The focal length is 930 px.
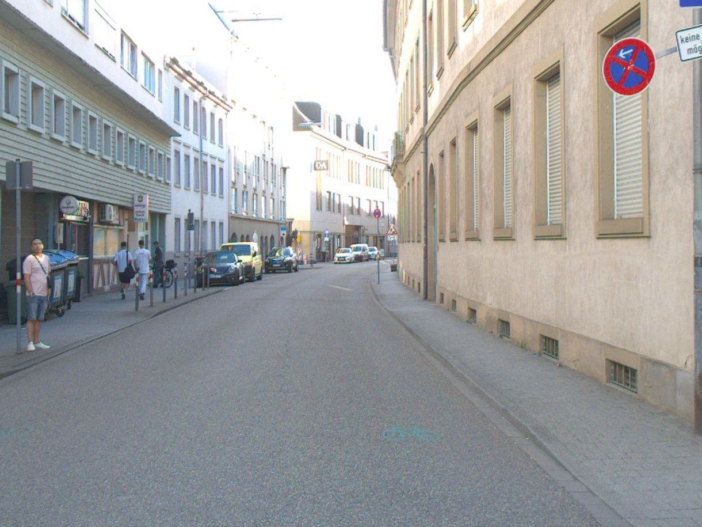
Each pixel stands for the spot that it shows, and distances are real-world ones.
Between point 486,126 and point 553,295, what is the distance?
210 inches

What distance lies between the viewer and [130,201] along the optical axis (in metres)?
33.5

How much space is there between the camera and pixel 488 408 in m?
9.63

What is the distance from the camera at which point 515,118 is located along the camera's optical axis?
49.0 feet

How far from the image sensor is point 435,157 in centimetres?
2643

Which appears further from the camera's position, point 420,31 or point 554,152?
point 420,31

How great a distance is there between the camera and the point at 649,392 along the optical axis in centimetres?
939

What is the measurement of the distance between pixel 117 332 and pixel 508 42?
930 cm

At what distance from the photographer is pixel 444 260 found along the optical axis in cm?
2452

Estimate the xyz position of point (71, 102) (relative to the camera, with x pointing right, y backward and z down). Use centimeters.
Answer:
(-771, -2528, -423)

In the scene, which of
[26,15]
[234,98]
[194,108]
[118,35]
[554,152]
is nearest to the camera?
[554,152]

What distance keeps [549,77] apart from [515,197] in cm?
226

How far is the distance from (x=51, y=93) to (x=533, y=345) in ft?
49.3

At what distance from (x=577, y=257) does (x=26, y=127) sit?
14493 millimetres

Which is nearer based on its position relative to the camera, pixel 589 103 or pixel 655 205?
pixel 655 205

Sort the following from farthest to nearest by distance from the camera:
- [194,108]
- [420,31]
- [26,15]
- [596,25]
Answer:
1. [194,108]
2. [420,31]
3. [26,15]
4. [596,25]

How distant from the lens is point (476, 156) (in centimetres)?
1931

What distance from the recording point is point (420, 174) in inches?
1249

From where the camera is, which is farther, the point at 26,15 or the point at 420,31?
the point at 420,31

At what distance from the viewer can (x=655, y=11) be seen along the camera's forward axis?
9.10 metres

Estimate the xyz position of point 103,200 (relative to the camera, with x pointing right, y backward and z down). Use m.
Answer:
(-7.87, -29.26, -1.91)

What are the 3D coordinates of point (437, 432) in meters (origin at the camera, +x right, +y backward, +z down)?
(0.76, -8.34, 1.43)

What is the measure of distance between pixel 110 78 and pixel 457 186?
14597mm
